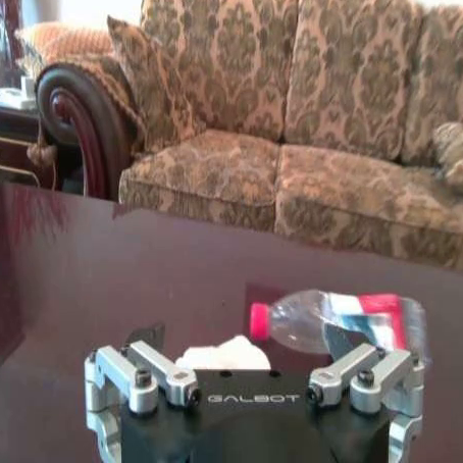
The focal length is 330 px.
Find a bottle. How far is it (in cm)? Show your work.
Pixel: (294, 320)
Edges: (250, 319), (424, 324)
Size in pixels = sqrt((424 - 250)^2 + (324 - 319)^2) = 174 px
Physical size ≈ 22.9 cm
Distance = focal length * physical size / size in pixels = 330 * 22.9 / 174 = 43.4 cm
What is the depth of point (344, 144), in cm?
157.8
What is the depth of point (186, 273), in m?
0.574
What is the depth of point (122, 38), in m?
1.206
